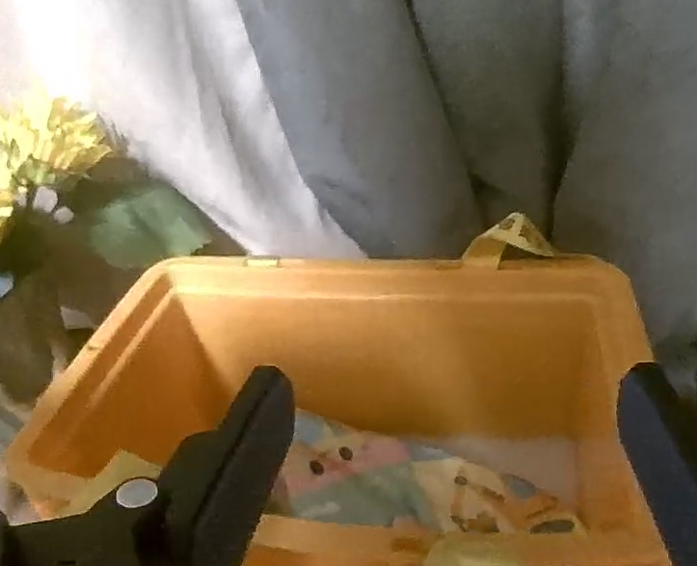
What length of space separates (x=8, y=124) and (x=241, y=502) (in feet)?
1.091

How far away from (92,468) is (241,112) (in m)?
0.264

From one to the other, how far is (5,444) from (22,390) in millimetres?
63

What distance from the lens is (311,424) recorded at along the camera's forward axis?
0.369 metres

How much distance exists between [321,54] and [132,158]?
6.49 inches

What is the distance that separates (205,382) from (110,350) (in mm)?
100

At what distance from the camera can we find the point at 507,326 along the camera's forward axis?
13.09 inches

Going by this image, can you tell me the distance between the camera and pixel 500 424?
0.375 metres

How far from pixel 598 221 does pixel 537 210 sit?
2.09 inches

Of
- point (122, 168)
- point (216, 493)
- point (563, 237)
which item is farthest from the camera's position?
point (122, 168)

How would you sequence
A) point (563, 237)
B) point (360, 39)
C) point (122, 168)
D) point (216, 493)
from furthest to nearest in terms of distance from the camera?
point (122, 168) → point (563, 237) → point (360, 39) → point (216, 493)

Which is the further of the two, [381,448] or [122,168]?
[122,168]

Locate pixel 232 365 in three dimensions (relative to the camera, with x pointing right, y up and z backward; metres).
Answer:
(-0.080, -0.057, -0.400)

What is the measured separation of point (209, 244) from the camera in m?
0.405

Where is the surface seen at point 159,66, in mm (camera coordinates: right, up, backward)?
(-129, 137, -359)

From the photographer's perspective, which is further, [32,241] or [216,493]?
[32,241]

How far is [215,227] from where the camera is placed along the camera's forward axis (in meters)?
0.416

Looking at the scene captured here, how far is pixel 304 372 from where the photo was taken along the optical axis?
385 mm

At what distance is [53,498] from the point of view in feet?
0.733

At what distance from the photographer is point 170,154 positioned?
0.390m

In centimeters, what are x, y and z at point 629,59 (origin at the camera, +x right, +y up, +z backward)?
(13.0, 10.4, -24.1)

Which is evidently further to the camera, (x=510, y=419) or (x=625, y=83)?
(x=510, y=419)

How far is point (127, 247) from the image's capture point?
1.221 ft
